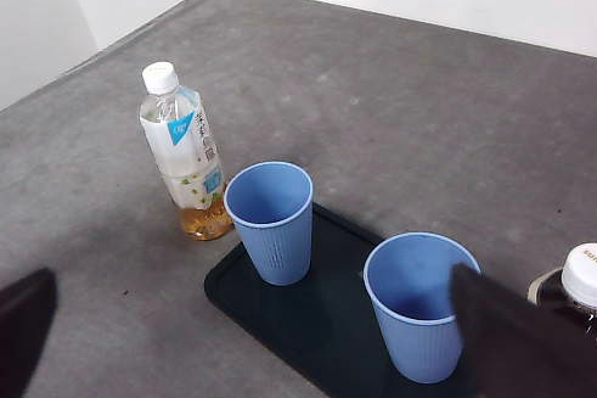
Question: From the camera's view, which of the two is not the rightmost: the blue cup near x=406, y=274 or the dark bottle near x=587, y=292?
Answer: the blue cup

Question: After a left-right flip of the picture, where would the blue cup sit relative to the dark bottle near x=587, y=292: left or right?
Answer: right

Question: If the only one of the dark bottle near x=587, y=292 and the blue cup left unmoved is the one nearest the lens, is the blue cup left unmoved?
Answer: no

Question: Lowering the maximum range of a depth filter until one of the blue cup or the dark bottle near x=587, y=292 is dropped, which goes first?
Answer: the blue cup

